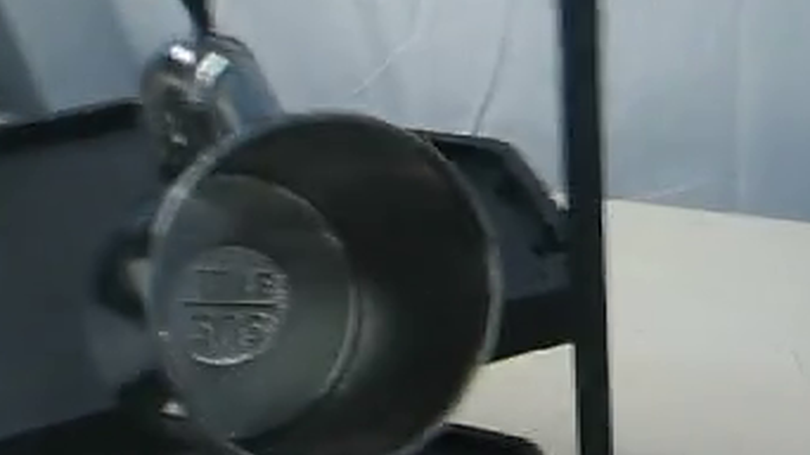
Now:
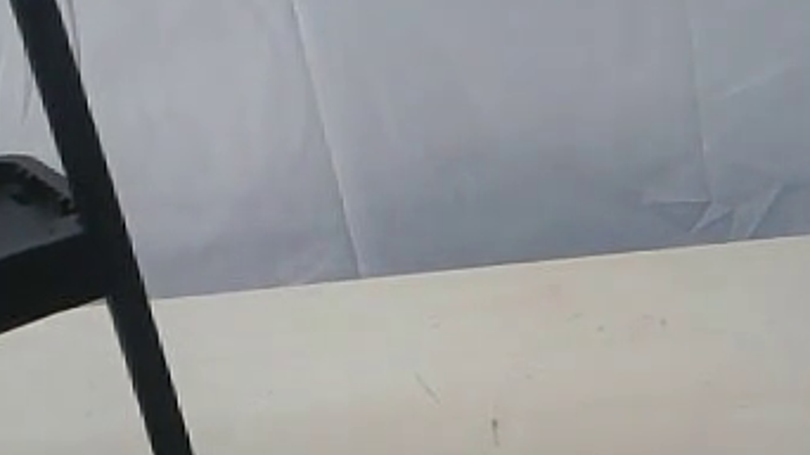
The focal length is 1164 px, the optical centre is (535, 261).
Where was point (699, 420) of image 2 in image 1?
out of view
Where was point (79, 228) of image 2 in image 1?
[566, 278]
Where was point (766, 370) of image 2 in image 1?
out of view
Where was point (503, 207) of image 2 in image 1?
out of view
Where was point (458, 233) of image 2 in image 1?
out of view
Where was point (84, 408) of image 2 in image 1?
hidden
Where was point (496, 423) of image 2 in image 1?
out of view
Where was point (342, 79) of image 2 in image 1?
[768, 3]
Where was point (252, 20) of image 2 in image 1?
out of view
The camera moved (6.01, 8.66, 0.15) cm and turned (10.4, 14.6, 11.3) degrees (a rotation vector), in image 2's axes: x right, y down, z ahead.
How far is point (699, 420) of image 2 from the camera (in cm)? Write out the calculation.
Match in image 1: out of view, so can't triangulate
Depth ≈ 53.4 cm
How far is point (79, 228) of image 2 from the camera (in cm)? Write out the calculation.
Match in image 1: (566, 278)
Lens distortion: small
Without the rotation = (566, 278) rotated by (-10.4, -14.6, -11.3) degrees = (288, 519)
Disparity in y = 519 - 228 = 291 px
Pixels from centre = 519 - 261 = 258 px
Depth = (focal length × move down - pixels from centre × move ahead) / disparity = (1164 × 8.66 - 258 × 0.15) / 291 = (10080.24 - 38.7) / 291 = 10041.54 / 291 = 34.5 cm
